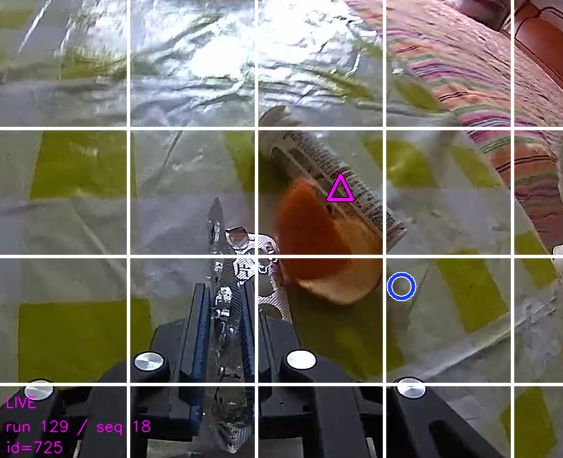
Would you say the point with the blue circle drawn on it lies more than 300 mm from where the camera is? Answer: No
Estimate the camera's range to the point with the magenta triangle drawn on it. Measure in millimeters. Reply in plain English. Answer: The distance between the lens and the point with the magenta triangle drawn on it is 177 mm.
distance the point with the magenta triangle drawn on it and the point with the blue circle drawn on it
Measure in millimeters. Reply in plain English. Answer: The straight-line distance between the point with the magenta triangle drawn on it and the point with the blue circle drawn on it is 66 mm.
